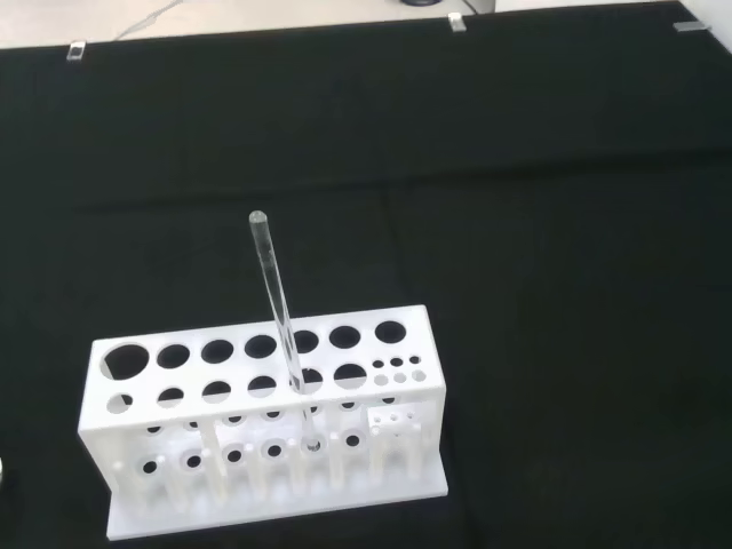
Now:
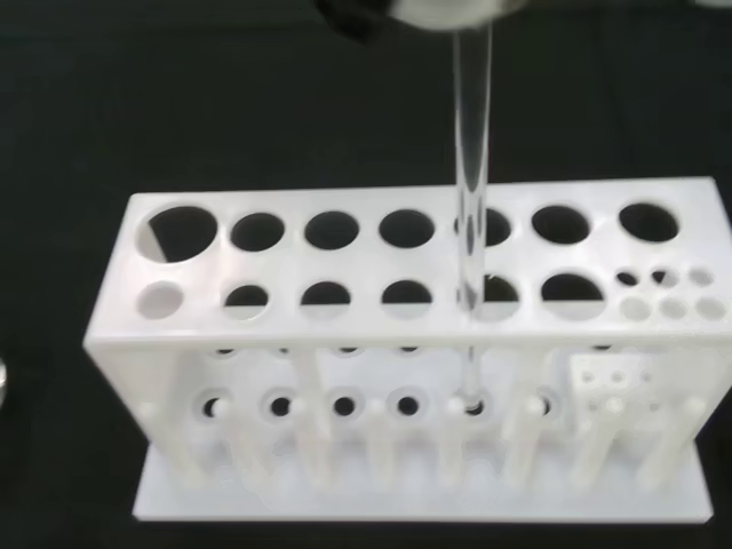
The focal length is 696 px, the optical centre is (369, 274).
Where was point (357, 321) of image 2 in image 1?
[235, 401]
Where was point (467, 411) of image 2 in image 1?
[309, 448]
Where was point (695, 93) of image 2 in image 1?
[448, 231]
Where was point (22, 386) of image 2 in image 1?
[18, 473]
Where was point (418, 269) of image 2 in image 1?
[267, 369]
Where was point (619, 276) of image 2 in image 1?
[374, 362]
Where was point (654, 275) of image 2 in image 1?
[392, 360]
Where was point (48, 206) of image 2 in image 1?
[16, 344]
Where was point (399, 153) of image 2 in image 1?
[262, 286]
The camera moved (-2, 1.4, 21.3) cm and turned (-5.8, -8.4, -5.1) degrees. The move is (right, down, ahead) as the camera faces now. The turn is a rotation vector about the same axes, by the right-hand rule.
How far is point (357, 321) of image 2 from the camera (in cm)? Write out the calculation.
Same point in image 1: (235, 401)
Lens distortion: small
With the camera's turn undone = (235, 401) rotated by (5.8, 8.4, 5.1) degrees = (332, 320)
Parallax in x = 332 − 357 = -25 px
Pixels from centre = 332 − 369 = -37 px
Depth = (focal length × move right − pixels from centre × move ahead) ÷ parallax = (696 × (-2) − (-37) × 21.3) ÷ (-25) = (-1392 − (-788.1)) ÷ (-25) = -603.9 ÷ (-25) = 24.2 cm
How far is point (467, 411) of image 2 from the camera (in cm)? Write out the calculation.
Same point in image 1: (309, 448)
Lens distortion: small
With the camera's turn undone = (309, 448) rotated by (5.8, 8.4, 5.1) degrees = (400, 373)
Parallax in x = 400 − 467 = -67 px
Pixels from centre = 400 − 369 = 31 px
Depth = (focal length × move right − pixels from centre × move ahead) ÷ parallax = (696 × (-2) − 31 × 21.3) ÷ (-67) = (-1392 − 660.3) ÷ (-67) = -2052.3 ÷ (-67) = 30.6 cm
